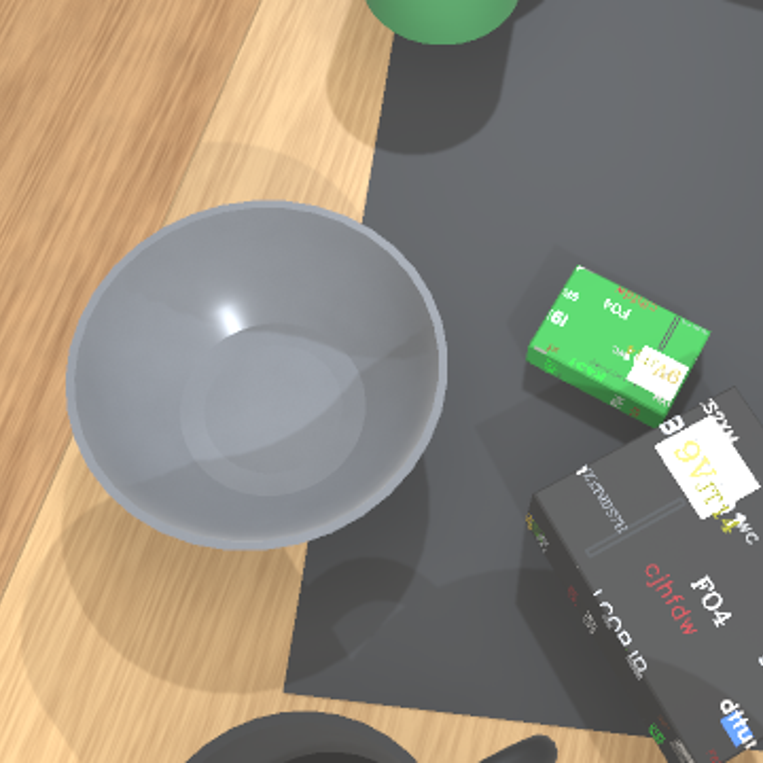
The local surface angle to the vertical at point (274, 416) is 90 degrees.
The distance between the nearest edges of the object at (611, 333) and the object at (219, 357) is 4cm.
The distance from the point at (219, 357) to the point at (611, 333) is 14cm.
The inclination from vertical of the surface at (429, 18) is 0 degrees.
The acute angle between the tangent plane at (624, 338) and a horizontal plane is 0 degrees.
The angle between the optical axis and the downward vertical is 22 degrees.
